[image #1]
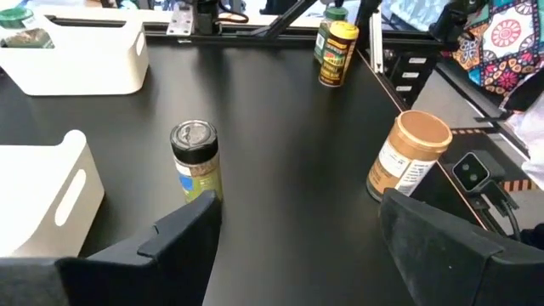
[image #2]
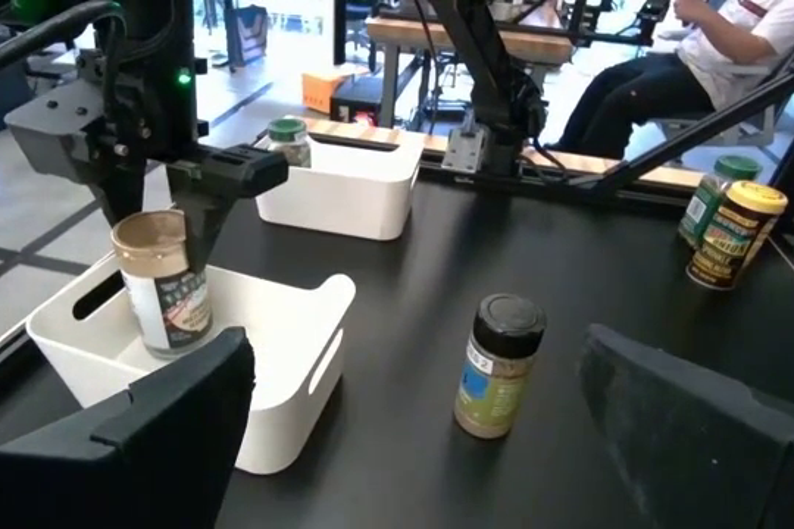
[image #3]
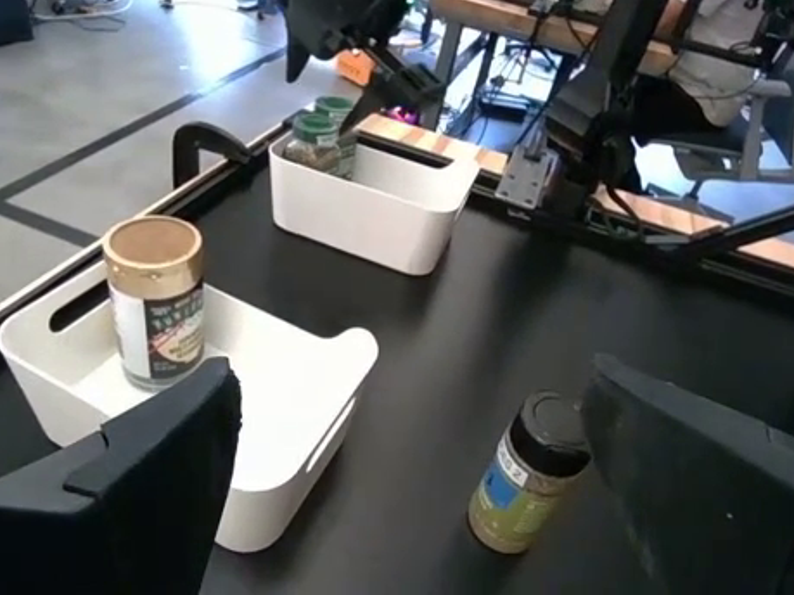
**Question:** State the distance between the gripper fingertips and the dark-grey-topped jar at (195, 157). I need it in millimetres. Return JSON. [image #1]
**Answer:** {"estimate_mm": 170}

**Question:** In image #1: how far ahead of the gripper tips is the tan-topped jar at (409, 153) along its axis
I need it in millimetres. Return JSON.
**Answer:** {"estimate_mm": 181}

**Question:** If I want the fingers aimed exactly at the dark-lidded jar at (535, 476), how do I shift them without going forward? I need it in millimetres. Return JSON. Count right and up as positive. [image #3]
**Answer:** {"right_mm": 84, "up_mm": -141}

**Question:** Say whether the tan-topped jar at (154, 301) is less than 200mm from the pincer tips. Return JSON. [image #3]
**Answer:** {"estimate": false}

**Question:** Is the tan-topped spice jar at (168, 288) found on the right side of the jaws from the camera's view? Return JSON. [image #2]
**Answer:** {"estimate": false}

